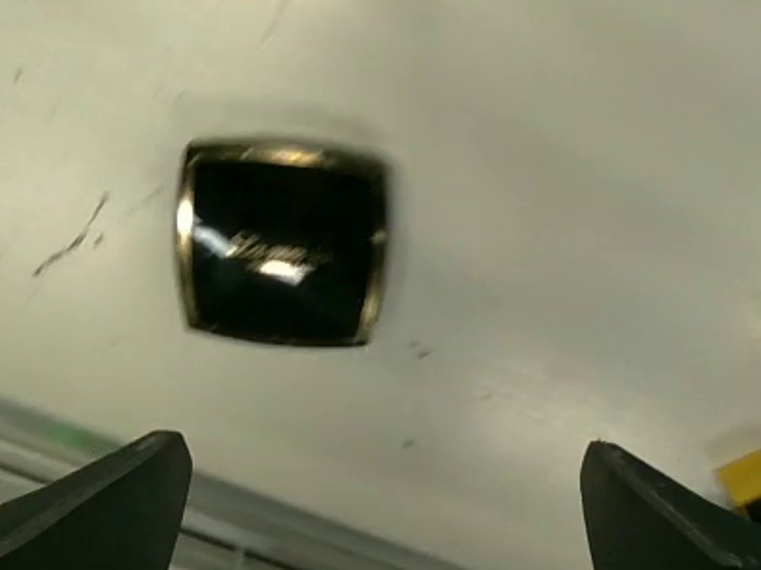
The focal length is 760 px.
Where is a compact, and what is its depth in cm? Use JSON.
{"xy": [280, 243], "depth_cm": 23.7}
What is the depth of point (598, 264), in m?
0.26
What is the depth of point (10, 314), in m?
0.26
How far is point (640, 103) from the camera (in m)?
0.24
